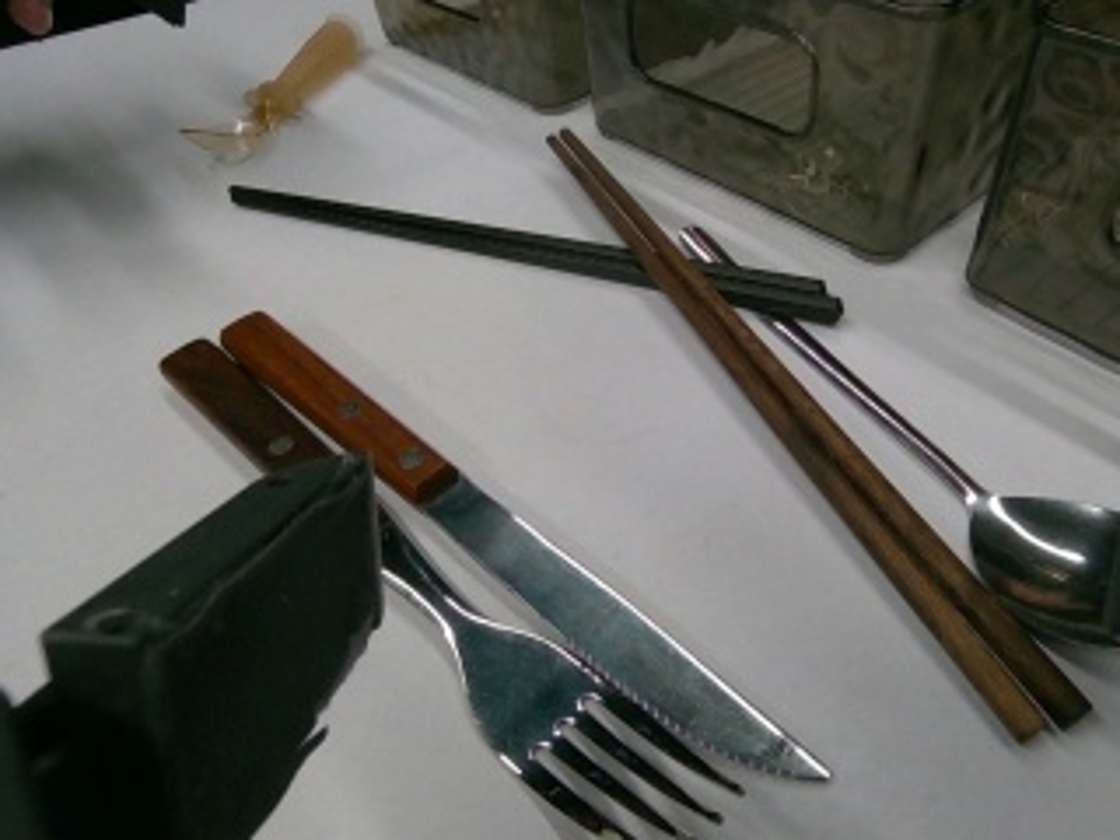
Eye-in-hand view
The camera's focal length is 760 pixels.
What's the camera's distance to the spoon at (1044, 540)? Reply in plain English.
About 0.149 metres.
Can you estimate how wide the knife blade at (600, 621) actually is? Reply in plain English.
Approximately 0.014 metres.
Along the viewing direction, how far away is the handle at (292, 369)? Reply in plain English.
The depth is 0.210 metres.
